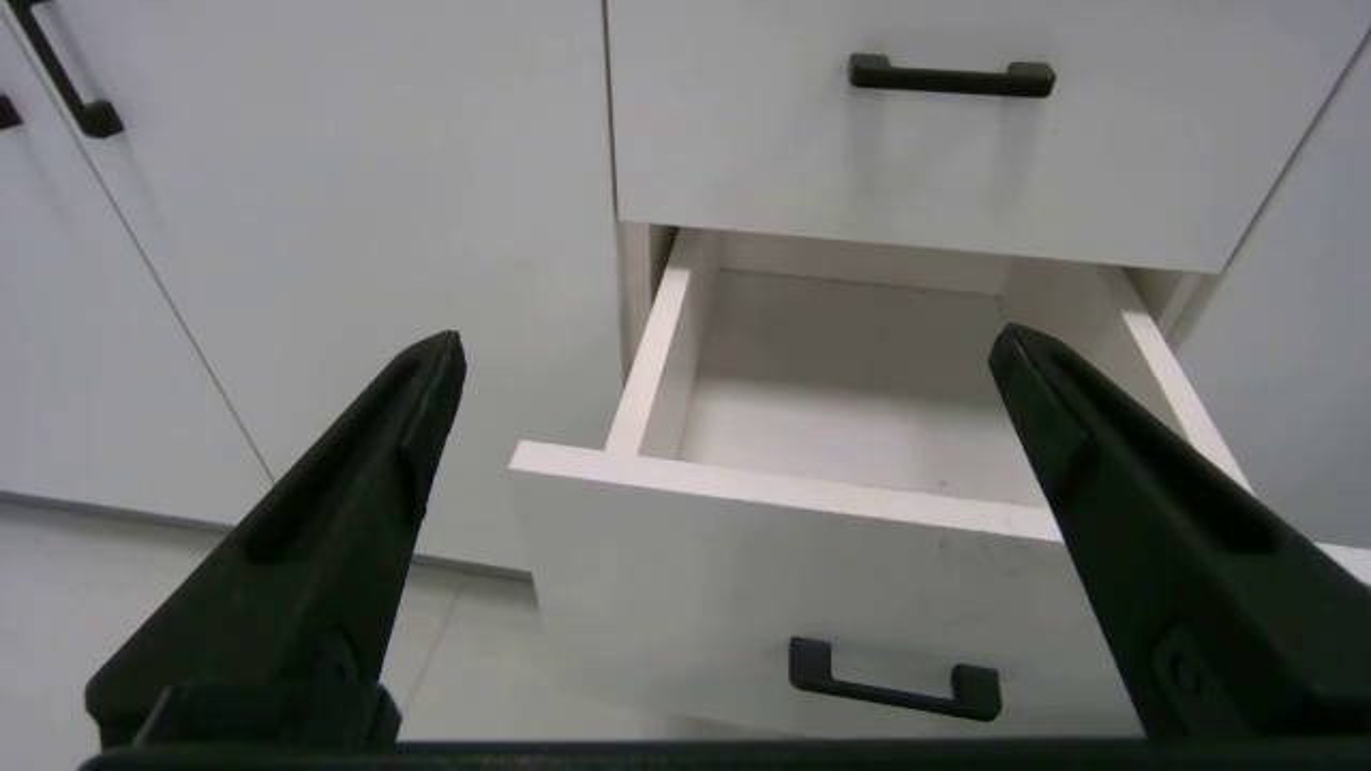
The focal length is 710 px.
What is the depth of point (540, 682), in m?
0.742
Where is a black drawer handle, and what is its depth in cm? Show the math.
Location: (1025, 82)
Opposite edges: (848, 71), (1052, 81)
Span in the image = √((1052 − 848)² + (81 − 71)²) = 204 px
Real span ≈ 10.0 cm
Depth = focal length × real span / span in the image = 710 × 10.0 / 204 = 34.8 cm
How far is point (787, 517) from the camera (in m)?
0.288
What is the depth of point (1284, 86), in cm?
35.5
